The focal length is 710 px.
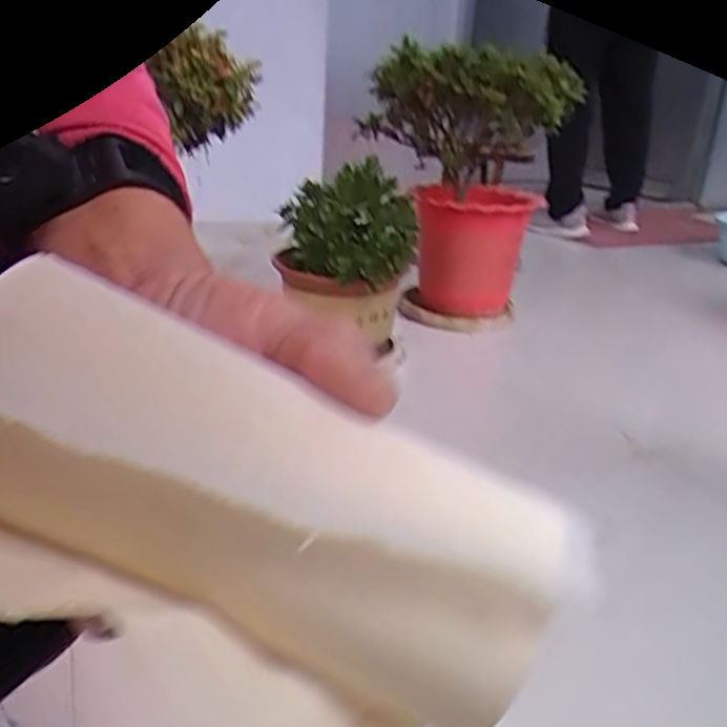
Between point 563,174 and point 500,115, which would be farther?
point 563,174

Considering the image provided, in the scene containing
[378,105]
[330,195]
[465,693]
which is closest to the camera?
[465,693]

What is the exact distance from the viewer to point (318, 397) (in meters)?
0.176

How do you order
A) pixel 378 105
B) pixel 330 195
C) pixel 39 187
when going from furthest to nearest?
pixel 378 105
pixel 330 195
pixel 39 187

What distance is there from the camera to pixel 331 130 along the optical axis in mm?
2185

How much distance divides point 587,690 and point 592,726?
6.7cm

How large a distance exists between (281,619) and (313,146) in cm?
216.6

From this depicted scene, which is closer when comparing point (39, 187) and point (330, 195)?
point (39, 187)

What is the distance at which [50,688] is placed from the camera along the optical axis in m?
0.619

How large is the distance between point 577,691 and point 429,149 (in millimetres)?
1159

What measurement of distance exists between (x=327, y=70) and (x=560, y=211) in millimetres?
819

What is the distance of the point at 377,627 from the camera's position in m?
0.154

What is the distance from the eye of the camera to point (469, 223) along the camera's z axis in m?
1.415

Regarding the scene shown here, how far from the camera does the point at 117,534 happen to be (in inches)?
6.41

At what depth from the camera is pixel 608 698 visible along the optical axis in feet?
4.599

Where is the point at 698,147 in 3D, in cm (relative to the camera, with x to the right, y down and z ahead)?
(113.8, -73.4, 243.0)

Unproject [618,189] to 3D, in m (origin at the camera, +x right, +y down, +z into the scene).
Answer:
(0.797, -0.544, 2.236)

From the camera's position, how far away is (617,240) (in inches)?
91.88

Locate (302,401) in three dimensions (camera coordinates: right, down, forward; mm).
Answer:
(-15, 9, 174)

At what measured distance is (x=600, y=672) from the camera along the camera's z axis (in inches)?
57.83

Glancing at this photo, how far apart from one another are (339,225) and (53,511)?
1.014 metres

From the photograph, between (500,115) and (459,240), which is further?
(459,240)

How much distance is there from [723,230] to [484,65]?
134.6cm
